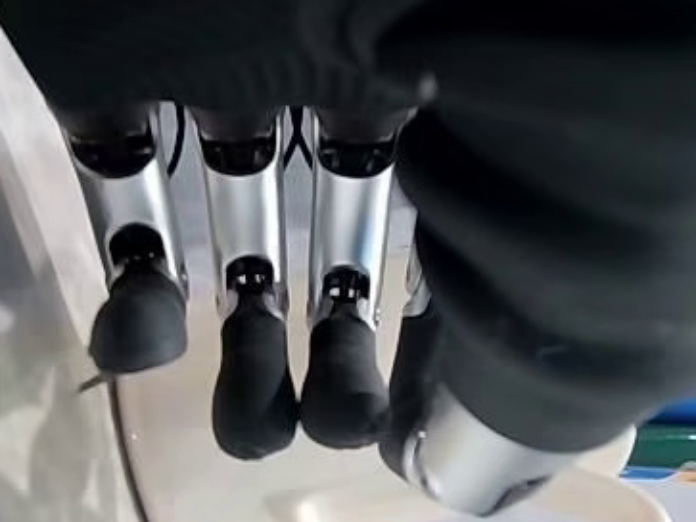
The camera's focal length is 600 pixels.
How much is the distance from the surface at column 390, row 87 to the surface at column 497, row 269? Answer: roughly 23mm
Give the depth of the surface at column 413, row 474 relative to the camera. Answer: I'd estimate 115mm.
How far is the surface at column 497, row 269 from where the picture was taken? Answer: The surface at column 497, row 269 sits about 71mm away.
The surface at column 338, row 198 or the surface at column 687, row 361, farther from camera? Answer: Farther: the surface at column 338, row 198
